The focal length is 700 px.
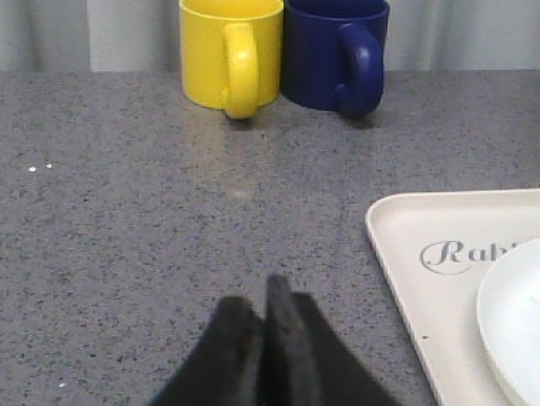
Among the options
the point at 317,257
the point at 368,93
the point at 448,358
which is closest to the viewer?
the point at 448,358

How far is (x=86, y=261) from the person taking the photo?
0.406 m

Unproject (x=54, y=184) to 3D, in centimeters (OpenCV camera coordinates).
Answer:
(-14.8, -1.3, 47.8)

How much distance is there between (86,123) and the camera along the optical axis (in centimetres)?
56.0

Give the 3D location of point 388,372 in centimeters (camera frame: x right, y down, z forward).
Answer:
(5.7, 8.2, 34.2)

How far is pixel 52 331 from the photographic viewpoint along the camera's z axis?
35.8cm

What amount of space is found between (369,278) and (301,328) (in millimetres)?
306

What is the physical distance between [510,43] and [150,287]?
46.2cm

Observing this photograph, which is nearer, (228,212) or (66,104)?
(228,212)

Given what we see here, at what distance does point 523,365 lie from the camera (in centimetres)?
34.7

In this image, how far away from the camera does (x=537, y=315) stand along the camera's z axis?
1.239 ft

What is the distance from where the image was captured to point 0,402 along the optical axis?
318mm

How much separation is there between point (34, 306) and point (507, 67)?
0.516 meters

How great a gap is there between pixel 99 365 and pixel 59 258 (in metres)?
0.093

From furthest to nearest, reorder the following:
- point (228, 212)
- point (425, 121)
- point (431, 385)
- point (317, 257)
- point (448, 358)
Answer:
point (425, 121), point (228, 212), point (317, 257), point (448, 358), point (431, 385)

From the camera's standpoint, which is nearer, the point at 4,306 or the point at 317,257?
the point at 4,306

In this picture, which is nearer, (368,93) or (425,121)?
(368,93)

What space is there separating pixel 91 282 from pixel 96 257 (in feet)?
0.079

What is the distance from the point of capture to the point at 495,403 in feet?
1.075

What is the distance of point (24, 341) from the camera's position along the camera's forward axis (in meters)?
0.350

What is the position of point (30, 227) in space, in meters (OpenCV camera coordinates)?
(-0.149, 0.015, 0.435)

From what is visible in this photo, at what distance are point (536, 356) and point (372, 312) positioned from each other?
0.083m

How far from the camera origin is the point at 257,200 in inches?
18.50
